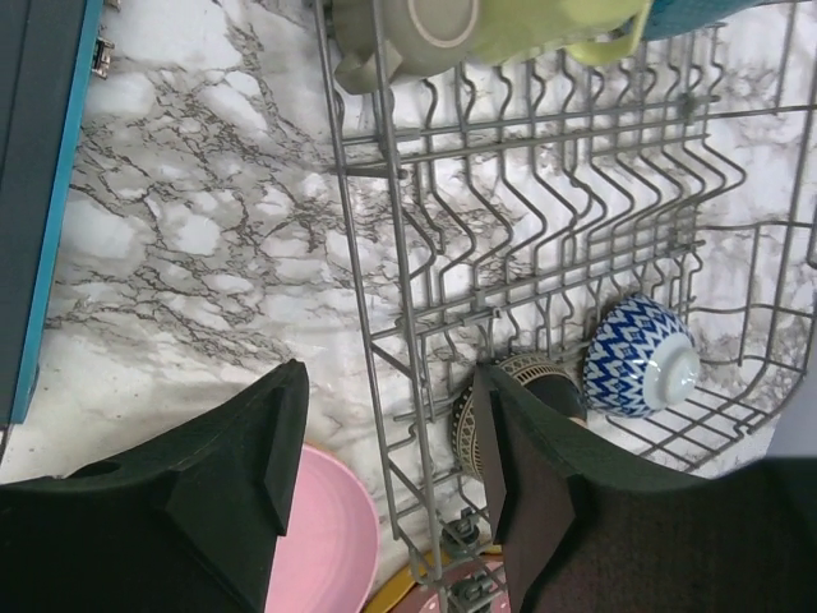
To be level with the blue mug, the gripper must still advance 281 millimetres.
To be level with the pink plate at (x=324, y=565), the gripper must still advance 6 millimetres.
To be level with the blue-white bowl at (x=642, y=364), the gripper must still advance 148 millimetres.
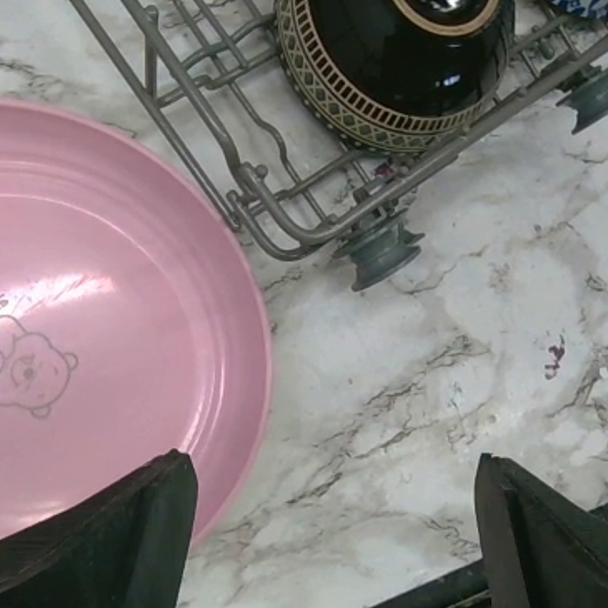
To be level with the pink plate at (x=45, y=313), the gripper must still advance 115 millimetres.
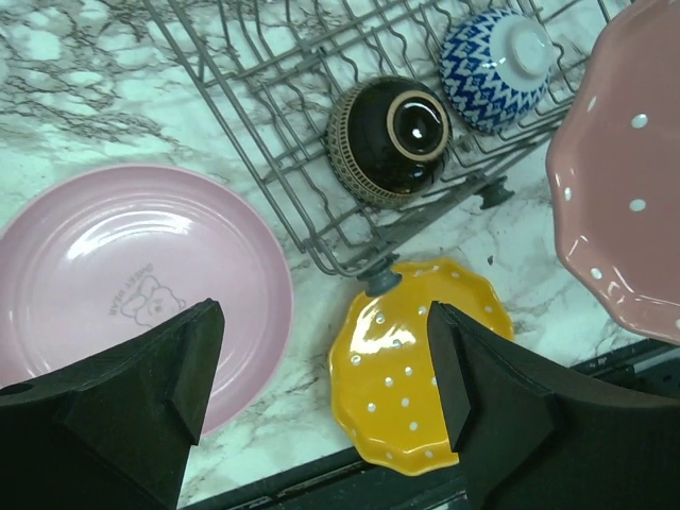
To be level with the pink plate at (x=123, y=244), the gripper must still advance 119 millimetres.
